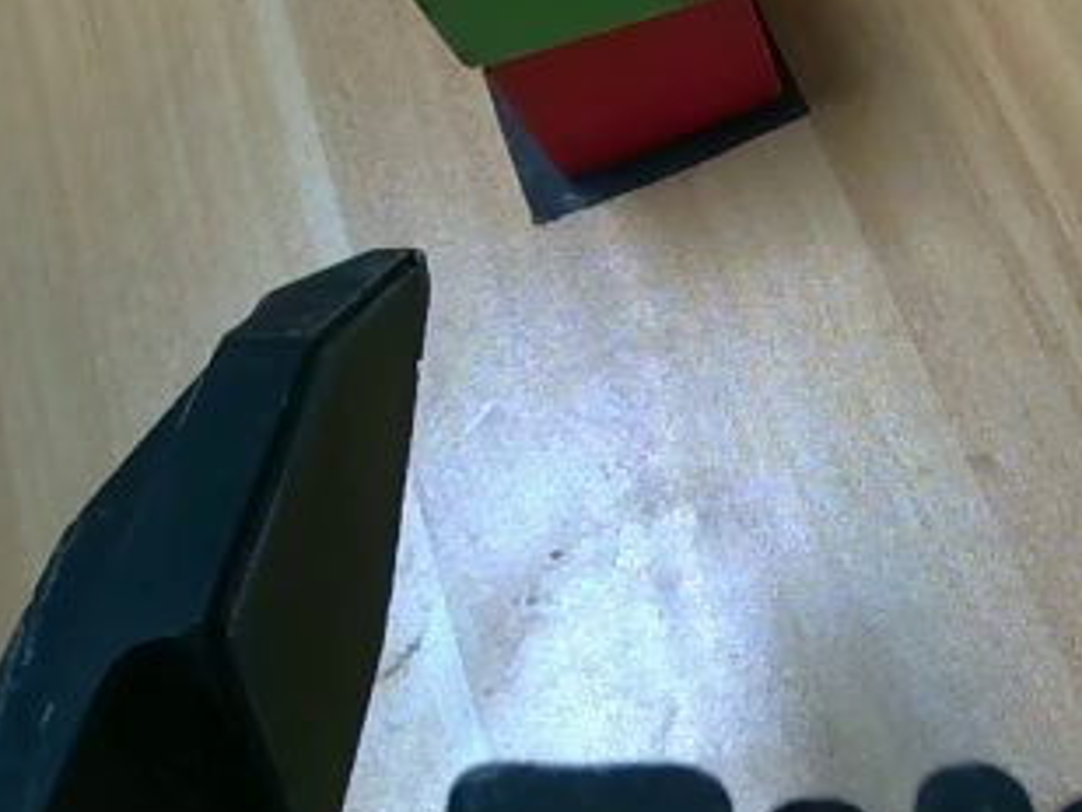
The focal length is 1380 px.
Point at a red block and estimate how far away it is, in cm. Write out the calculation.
Pixel: (611, 96)
Endpoints: (534, 137), (755, 15)
Apparent size = √((755 − 534)² + (137 − 15)²) = 252 px
True size ≈ 3.9 cm
Distance = focal length × true size ÷ apparent size = 1380 × 3.9 ÷ 252 = 21.4 cm
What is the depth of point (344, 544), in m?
0.103
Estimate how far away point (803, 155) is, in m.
0.225
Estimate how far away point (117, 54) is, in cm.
26.6
